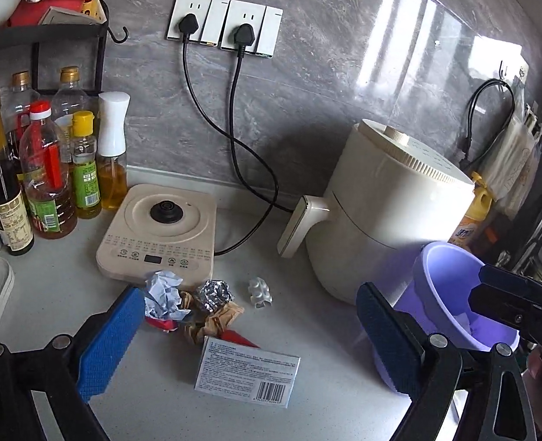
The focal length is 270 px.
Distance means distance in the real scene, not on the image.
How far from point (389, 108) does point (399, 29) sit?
16.5 cm

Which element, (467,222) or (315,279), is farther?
(467,222)

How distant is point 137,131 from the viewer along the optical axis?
42.9 centimetres

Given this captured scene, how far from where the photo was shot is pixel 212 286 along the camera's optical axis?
328 millimetres

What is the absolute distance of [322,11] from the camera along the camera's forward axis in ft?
1.118

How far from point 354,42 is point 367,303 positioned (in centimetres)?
45.3

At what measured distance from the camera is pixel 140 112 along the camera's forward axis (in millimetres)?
410

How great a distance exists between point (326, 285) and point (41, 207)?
0.462 m

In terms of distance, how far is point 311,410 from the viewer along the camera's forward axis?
0.856 feet

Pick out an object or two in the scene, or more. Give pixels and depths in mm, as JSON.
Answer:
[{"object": "pale speckled tabletop", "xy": [231, 433], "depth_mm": 217}, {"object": "white box", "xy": [246, 372], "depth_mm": 251}, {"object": "white cooker", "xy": [388, 224], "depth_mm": 325}, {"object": "cream hob", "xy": [157, 232], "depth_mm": 387}]

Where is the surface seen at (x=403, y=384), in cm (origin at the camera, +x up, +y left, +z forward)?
(-5.4, -4.5, 6.8)

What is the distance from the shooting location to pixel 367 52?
390 mm

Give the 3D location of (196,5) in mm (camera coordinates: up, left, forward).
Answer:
(338, 108, 307)

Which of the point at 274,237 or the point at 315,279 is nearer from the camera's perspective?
the point at 315,279

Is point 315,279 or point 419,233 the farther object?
point 315,279

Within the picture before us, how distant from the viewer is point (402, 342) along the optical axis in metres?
0.075

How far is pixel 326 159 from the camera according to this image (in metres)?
0.517

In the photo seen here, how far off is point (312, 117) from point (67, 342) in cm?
48.1
